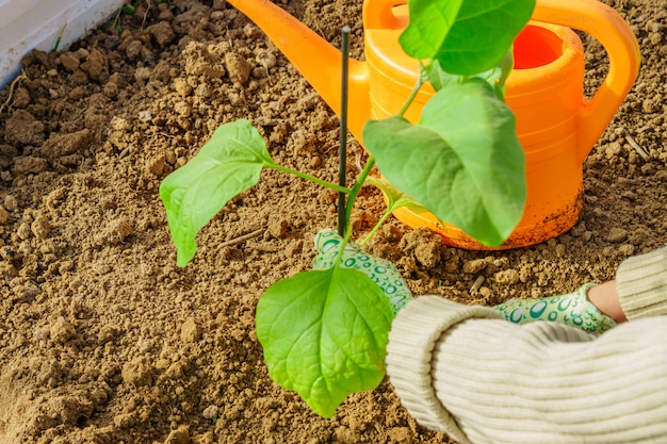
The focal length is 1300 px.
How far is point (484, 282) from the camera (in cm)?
159.0
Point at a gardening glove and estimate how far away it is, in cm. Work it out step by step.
Location: (558, 311)
Endpoints: (493, 307), (615, 321)
Apparent size = √((615 − 493)² + (321 − 307)²) = 123 px
Actual size ≈ 13.5 cm
Distance from the camera = focal length × actual size / apparent size = 1300 × 13.5 / 123 = 142.7 cm
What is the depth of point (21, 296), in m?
1.589
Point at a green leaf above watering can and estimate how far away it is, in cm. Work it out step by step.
Location: (457, 159)
Endpoints: (387, 118), (521, 214)
Apparent size = √((521 − 387)² + (214 − 118)²) = 165 px
Actual size ≈ 13.9 cm
Distance from the camera = focal length × actual size / apparent size = 1300 × 13.9 / 165 = 109.5 cm
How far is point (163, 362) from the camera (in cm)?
150.0
